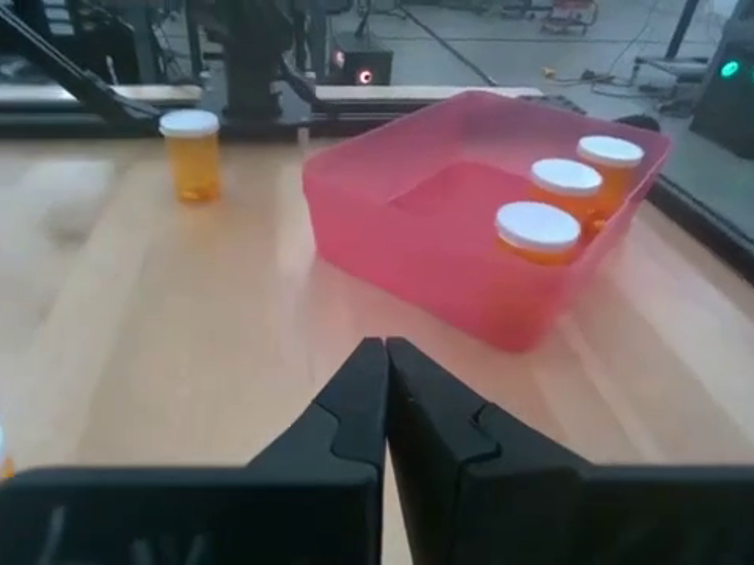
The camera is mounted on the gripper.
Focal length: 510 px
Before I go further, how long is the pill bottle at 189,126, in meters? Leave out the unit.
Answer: 0.074
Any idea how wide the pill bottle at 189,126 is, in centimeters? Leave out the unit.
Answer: 4.1
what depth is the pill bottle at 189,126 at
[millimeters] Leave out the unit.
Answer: 408
